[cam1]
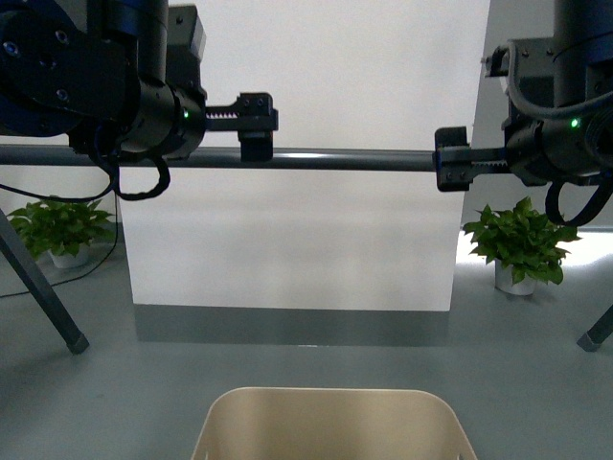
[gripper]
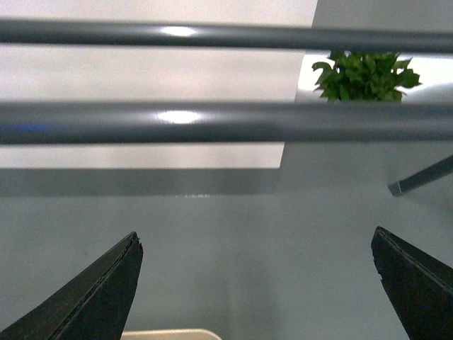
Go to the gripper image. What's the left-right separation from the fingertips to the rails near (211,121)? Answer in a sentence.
Centering the tool tip on the rails near (211,121) calls for a sideways translation of 16 millimetres left.

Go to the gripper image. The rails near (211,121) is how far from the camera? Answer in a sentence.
The rails near (211,121) lies at roughly 149 millimetres from the camera.

